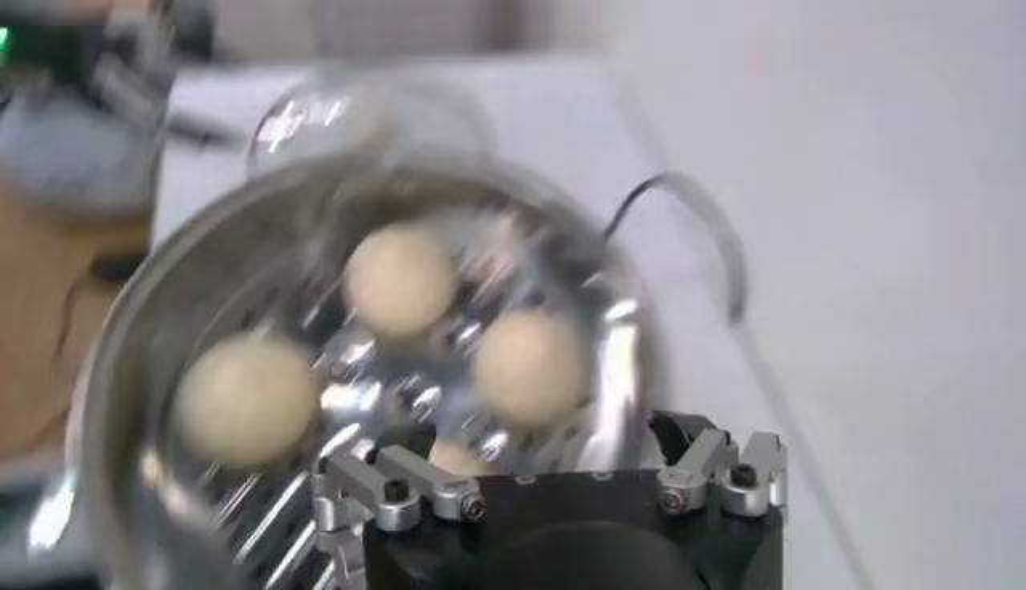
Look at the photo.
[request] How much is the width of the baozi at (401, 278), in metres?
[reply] Roughly 0.076 m.
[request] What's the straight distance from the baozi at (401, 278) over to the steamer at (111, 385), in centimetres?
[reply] Roughly 16.3 cm.
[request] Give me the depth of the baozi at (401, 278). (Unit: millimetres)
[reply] Roughly 344 mm.
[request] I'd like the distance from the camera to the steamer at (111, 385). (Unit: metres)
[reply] About 0.264 m.
